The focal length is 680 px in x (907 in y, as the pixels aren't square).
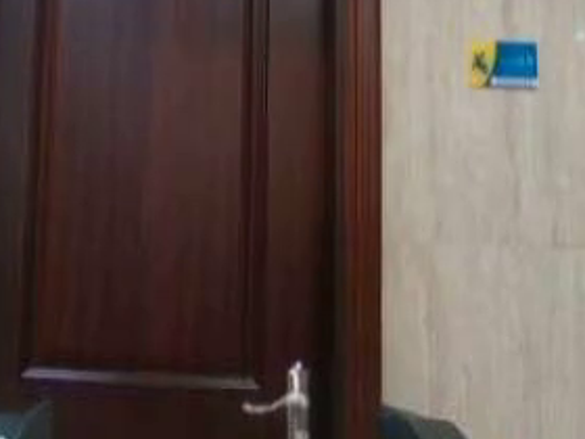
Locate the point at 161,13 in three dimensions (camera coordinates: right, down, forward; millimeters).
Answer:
(-243, -285, 1227)

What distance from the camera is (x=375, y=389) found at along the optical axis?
3.659 feet

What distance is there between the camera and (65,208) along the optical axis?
1186 mm

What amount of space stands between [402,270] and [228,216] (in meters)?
0.305

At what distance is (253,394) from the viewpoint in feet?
3.985

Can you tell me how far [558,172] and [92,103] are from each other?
0.800 m

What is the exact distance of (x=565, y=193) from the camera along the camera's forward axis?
1200 millimetres

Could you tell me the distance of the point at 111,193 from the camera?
1.199 meters

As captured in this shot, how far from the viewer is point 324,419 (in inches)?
47.87

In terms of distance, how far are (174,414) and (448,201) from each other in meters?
0.540

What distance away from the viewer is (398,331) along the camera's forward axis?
1149mm

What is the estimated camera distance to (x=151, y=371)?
119.6 cm

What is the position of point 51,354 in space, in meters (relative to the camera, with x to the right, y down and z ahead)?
(-0.433, 0.181, 1.171)

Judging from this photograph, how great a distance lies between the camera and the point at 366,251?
1.134 metres

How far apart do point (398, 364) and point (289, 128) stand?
0.358 metres

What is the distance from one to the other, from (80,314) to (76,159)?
21.0 cm

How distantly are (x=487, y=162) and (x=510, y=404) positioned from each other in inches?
11.61

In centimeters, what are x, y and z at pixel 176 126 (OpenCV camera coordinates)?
(-21.4, -12.8, 122.0)
